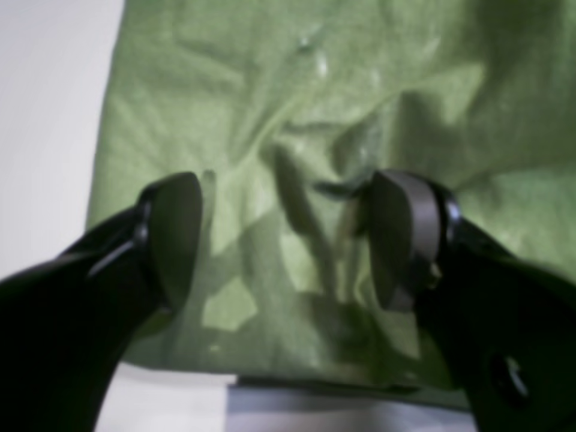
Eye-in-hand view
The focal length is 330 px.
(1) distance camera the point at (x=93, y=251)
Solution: 2.8 inches.
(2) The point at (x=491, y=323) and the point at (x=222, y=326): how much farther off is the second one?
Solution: 1.8 inches.
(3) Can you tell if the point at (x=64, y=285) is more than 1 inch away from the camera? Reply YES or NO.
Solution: YES.
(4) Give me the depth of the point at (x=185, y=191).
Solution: 3.8 inches.
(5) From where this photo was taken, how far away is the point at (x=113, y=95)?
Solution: 5.1 inches.
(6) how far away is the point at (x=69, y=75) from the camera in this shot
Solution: 5.2 inches.
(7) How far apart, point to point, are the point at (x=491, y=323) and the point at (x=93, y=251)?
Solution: 3.4 inches.
